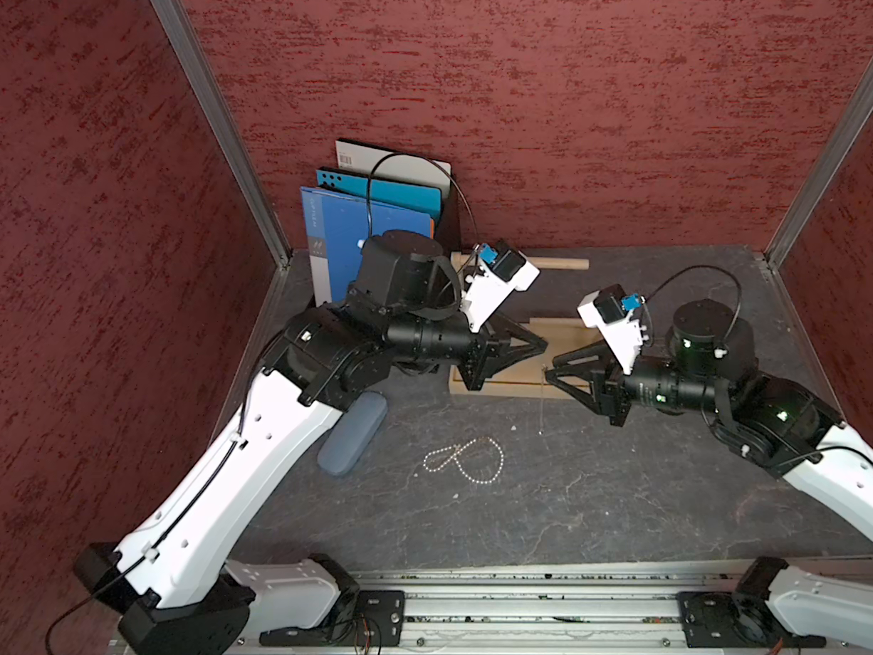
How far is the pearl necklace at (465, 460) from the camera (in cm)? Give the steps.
Edge pixels: (424, 460), (506, 460)
Actual size ≈ 14.5 cm
Size in the image = 506 - 424 = 82 px
Focal length ≈ 520 px
Distance from the camera = focal length · actual size / size in the image = 520 · 14.5 / 82 = 92.0 cm
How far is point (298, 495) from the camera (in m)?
0.87
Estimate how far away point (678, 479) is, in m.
0.89
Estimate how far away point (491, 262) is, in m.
0.51
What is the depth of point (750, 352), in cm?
49.3
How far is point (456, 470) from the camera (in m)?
0.90
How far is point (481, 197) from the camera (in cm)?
114.0
